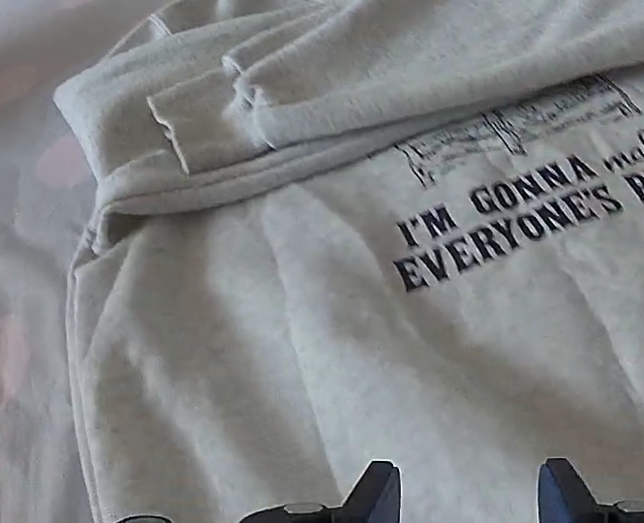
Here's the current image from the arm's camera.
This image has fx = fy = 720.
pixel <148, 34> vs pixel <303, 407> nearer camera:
pixel <303, 407>
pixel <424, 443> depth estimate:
259 mm
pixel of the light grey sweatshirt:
<567, 318>
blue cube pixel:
not visible
